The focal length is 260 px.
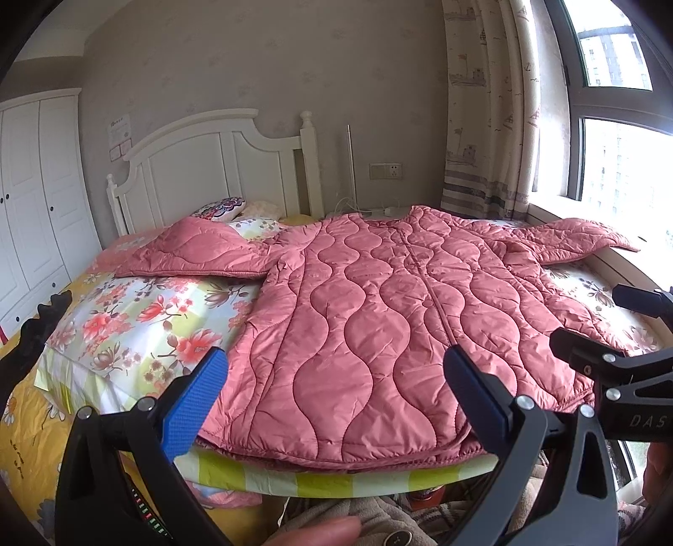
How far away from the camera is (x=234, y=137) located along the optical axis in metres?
1.175

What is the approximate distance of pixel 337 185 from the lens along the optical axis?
4.360ft

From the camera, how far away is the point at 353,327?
30.1 cm

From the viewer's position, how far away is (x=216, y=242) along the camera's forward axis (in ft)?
1.507

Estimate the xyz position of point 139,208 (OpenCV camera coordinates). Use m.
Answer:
(-1.364, -0.475, 1.374)

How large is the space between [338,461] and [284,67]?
1.531 meters

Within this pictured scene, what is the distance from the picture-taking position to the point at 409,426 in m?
0.186

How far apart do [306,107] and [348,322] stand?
1251 millimetres

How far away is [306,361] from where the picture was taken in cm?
26.4

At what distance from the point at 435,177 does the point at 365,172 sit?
15.28 inches

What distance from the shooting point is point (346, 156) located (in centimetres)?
125.6

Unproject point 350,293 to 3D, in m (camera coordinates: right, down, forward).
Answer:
(0.020, 0.023, 0.361)

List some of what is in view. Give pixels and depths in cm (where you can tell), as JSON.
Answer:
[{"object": "white headboard", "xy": [210, 168], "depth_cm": 125.9}, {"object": "white wardrobe", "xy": [38, 189]}, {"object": "large pink quilted coat", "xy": [379, 303], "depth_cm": 33.8}, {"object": "floral quilt", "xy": [139, 319], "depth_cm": 32.7}]

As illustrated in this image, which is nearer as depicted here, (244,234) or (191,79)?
(244,234)

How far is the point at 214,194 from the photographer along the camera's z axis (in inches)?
52.29

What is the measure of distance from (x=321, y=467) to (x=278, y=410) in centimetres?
6.5

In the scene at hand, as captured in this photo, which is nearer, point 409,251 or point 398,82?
point 409,251

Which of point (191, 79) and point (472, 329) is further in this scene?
point (191, 79)
